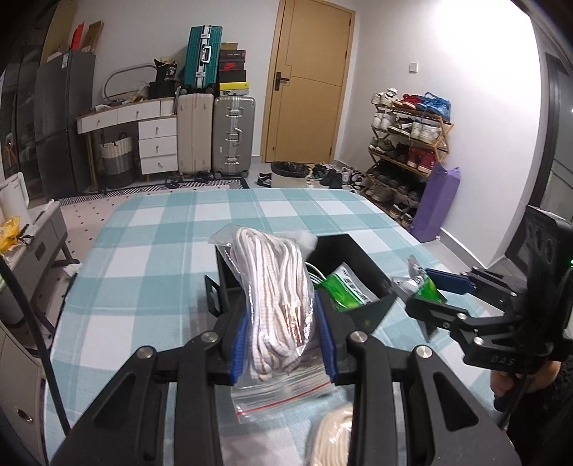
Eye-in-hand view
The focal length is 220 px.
**Question:** How much extra distance from the camera does the door at 308,82 have compared with the black open box at 358,258?
**Answer:** approx. 1.71 metres

**Question:** between the shoe rack at 405,143 and the bin at 290,174 which is further from camera
**Answer:** the shoe rack

**Question:** Can you tell me whether the point at 140,231 or the point at 440,197 is closer to the camera?
**Answer:** the point at 140,231

**Question:** Guess how far the point at 359,304 is from the lens.
**Answer:** approx. 0.22 metres

